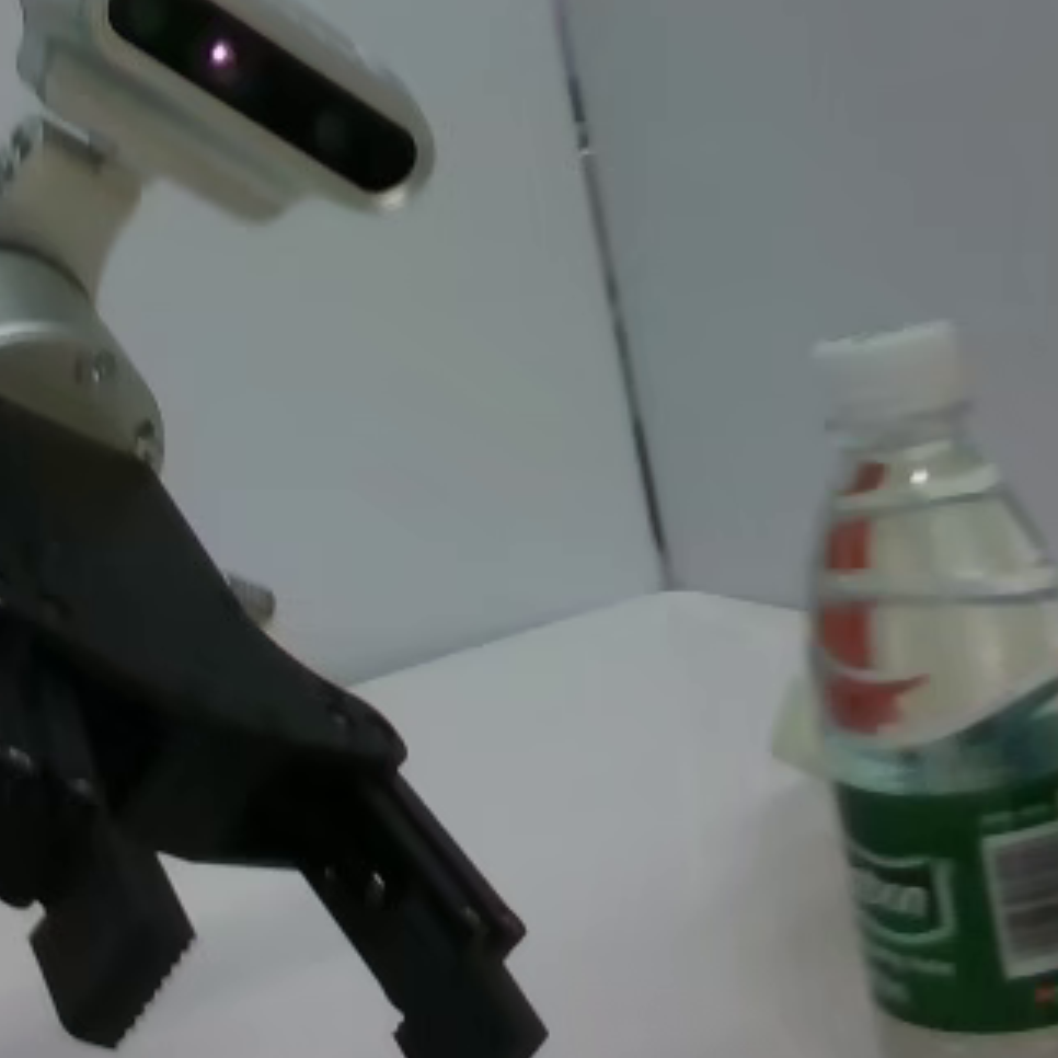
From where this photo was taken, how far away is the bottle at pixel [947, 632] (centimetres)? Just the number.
42.9

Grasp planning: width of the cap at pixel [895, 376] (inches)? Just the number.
0.7

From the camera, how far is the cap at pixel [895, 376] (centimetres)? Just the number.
43.5

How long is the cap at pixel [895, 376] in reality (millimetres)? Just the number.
28

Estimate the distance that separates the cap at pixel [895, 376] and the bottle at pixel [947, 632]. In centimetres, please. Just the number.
5.6

